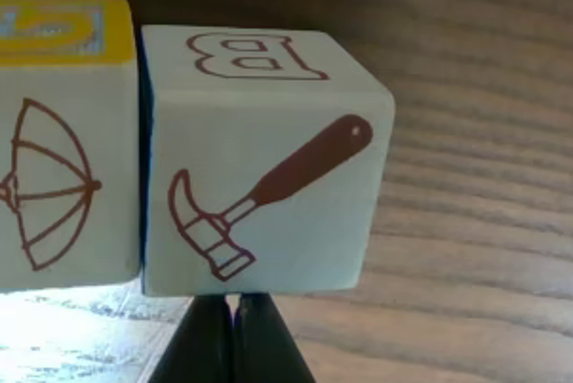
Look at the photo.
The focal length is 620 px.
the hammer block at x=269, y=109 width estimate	3.0 cm.
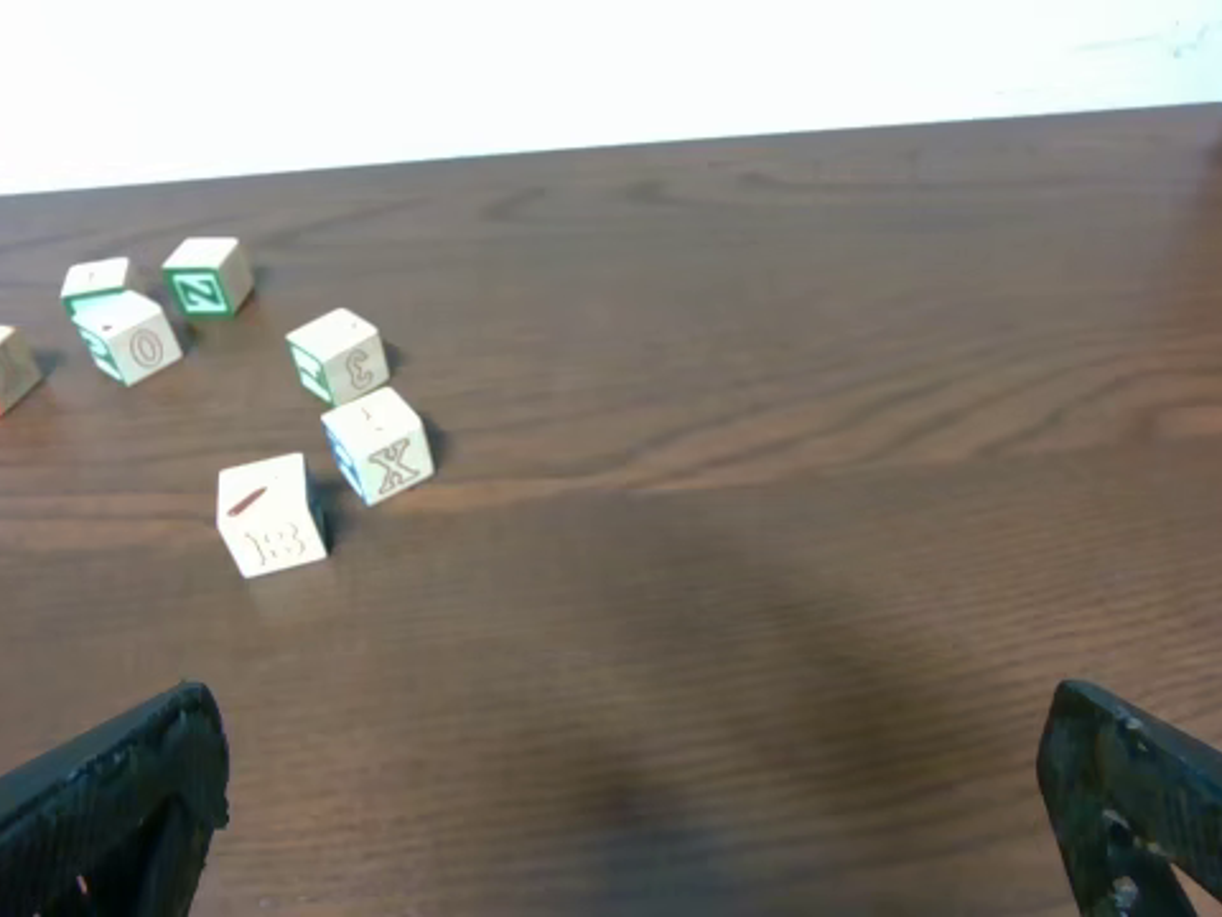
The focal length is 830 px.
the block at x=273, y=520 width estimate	3.2 cm.
